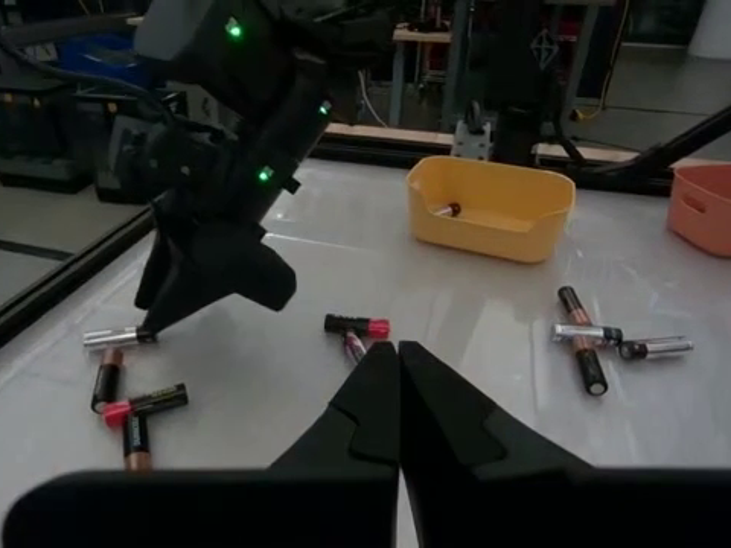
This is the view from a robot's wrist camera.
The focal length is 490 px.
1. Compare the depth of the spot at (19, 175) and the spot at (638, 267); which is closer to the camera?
The spot at (638, 267)
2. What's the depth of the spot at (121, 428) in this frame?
29.0 cm
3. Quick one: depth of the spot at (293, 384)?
32.9 cm
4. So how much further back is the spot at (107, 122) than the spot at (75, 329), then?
195.9 cm
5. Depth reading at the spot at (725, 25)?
464.1 cm
